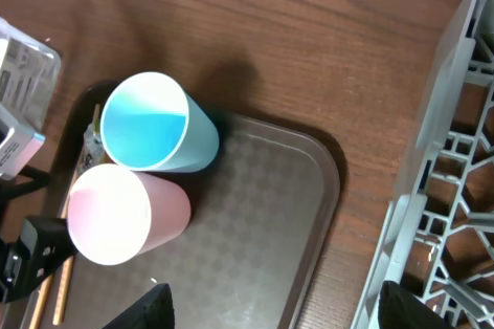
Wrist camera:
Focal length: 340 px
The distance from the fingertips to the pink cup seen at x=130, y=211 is 209mm.
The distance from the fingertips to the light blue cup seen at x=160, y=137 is 246mm.
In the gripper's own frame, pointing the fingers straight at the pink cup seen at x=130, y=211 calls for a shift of 119mm left and 57mm down.
